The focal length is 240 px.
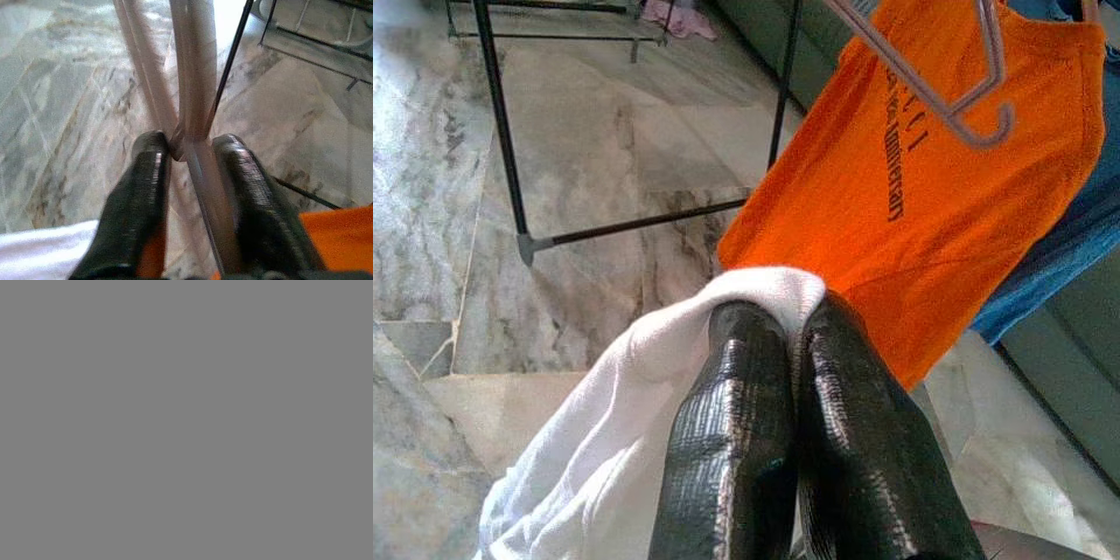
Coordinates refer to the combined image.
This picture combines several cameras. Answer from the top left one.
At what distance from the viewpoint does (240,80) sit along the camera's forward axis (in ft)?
3.402

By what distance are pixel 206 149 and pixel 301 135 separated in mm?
946

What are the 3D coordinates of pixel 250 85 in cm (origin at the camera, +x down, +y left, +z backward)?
(-23.9, -28.2, -102.7)

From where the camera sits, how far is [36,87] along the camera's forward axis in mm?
1004

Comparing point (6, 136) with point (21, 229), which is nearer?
point (21, 229)

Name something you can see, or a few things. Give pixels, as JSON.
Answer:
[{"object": "hanger", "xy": [190, 76]}]

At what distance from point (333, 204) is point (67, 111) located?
105.4cm

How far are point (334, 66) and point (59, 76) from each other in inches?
48.75

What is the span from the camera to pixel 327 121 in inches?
37.54

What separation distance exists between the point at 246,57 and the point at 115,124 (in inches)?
26.36

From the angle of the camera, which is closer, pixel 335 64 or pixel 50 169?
pixel 50 169

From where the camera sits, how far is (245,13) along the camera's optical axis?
561mm

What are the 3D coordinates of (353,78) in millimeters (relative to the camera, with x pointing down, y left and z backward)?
(-271, -744, -1040)

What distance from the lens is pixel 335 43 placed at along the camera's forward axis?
3.612 feet

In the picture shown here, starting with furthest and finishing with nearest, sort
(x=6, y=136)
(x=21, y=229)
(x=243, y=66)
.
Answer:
(x=243, y=66) > (x=6, y=136) > (x=21, y=229)

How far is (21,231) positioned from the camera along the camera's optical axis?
754 millimetres

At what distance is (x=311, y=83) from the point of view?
3.388 ft

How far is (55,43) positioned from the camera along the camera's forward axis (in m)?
1.117
